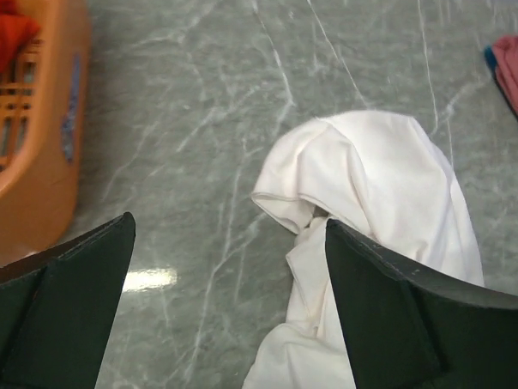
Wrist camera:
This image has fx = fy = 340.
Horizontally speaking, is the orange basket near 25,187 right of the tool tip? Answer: No
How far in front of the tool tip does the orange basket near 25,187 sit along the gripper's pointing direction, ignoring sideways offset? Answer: Looking down the gripper's axis, the fingertips are behind the orange basket near 25,187 by 5.6cm.
